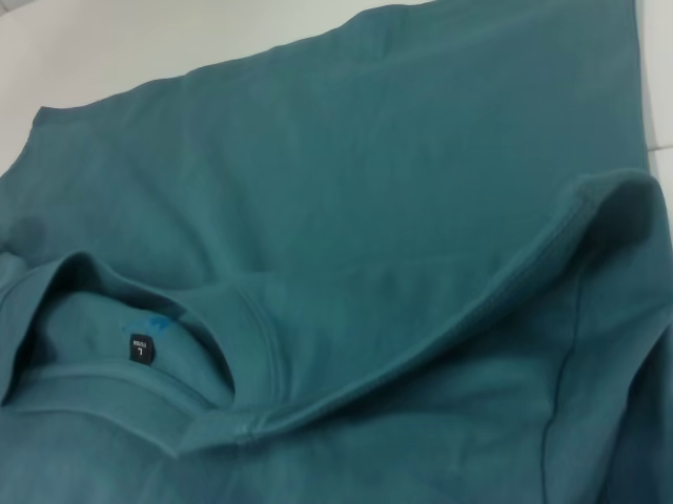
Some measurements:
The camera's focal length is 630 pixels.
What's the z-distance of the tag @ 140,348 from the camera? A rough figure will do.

Around 34 cm.

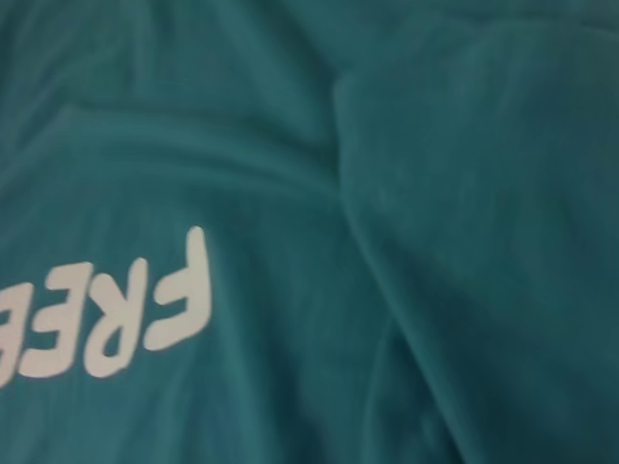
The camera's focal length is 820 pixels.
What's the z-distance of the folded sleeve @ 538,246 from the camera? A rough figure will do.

Around 22 cm.

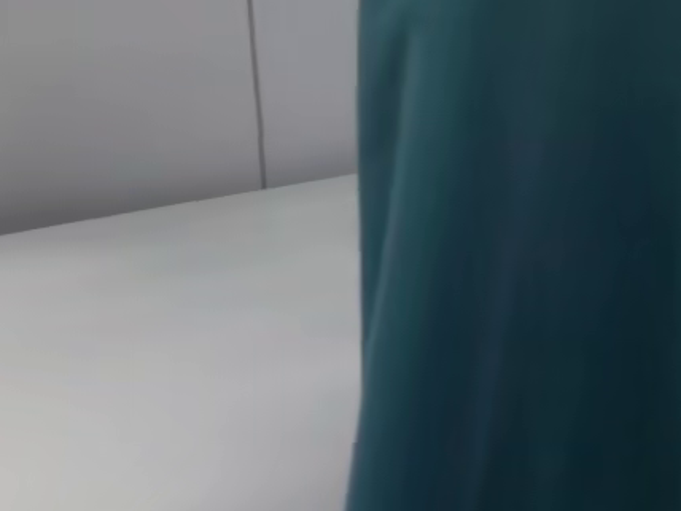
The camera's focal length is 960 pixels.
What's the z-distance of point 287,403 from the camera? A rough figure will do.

Around 41 cm.

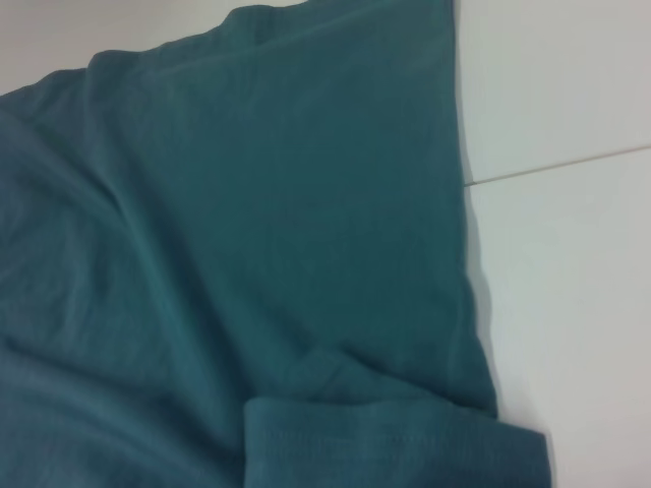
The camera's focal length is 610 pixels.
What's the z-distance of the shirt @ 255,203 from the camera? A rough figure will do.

Around 37 cm.

